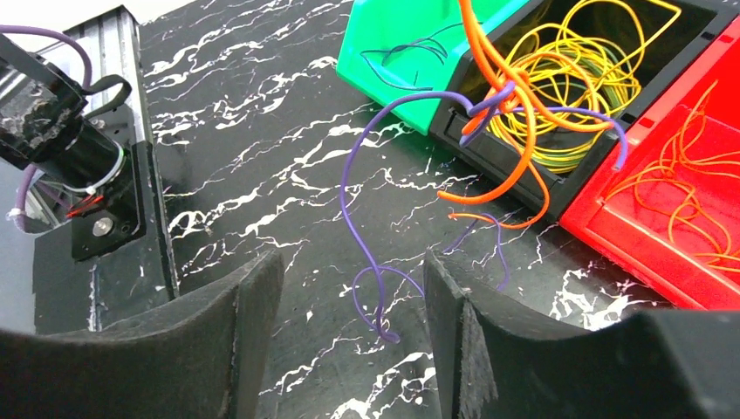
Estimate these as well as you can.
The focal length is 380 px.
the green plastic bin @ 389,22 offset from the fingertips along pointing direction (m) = 0.289
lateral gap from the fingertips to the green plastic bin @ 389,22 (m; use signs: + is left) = -0.030
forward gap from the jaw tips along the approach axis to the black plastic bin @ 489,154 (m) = 0.130
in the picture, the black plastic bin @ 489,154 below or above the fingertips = above
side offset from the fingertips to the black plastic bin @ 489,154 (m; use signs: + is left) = -0.097
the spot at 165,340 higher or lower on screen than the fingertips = lower
